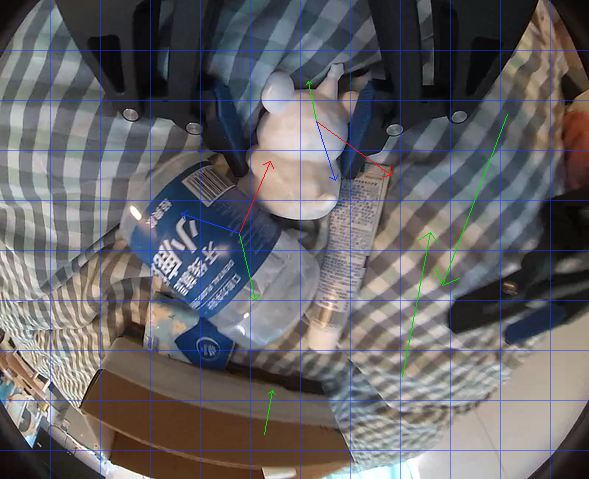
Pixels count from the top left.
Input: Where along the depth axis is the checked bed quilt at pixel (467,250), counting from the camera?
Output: 10.8 cm
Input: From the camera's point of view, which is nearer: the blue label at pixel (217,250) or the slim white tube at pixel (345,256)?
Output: the blue label
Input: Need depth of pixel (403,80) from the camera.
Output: 5.0 cm
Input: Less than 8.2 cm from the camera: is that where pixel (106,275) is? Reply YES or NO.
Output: NO
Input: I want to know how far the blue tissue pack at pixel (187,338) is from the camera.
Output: 15.1 cm
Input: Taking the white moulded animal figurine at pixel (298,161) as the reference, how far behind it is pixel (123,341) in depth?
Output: 3.6 cm
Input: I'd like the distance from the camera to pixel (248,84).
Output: 7.6 cm
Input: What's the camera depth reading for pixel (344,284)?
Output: 13.7 cm
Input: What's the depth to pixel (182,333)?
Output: 14.9 cm
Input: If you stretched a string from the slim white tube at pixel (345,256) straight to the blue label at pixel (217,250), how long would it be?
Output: 7.9 cm
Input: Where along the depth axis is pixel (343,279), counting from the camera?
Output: 13.7 cm
